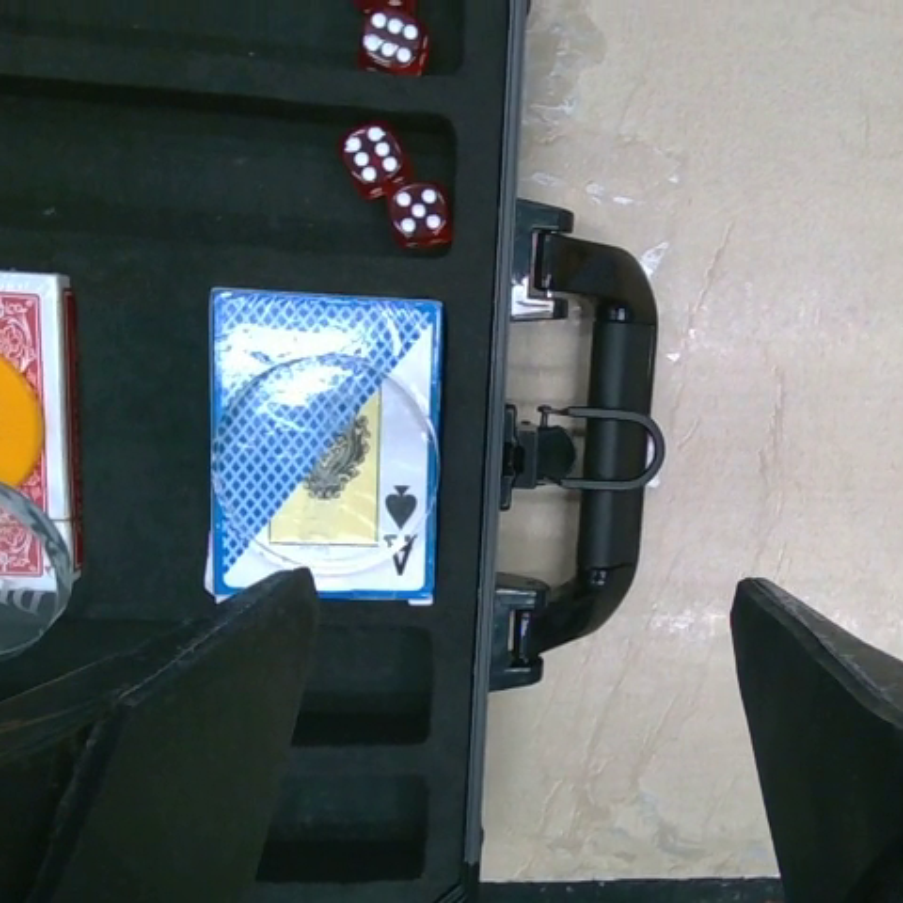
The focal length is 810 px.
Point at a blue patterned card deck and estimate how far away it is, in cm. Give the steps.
Pixel: (328, 358)
Edge pixels: (321, 591), (326, 296)
Size in the image = √((326 − 321)² + (591 − 296)²) = 295 px
Actual size ≈ 8.7 cm
Distance from the camera = focal length × actual size / size in the image = 810 × 8.7 / 295 = 23.9 cm
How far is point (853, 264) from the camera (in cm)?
31.1
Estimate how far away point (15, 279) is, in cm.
22.4
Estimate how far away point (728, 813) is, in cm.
34.4
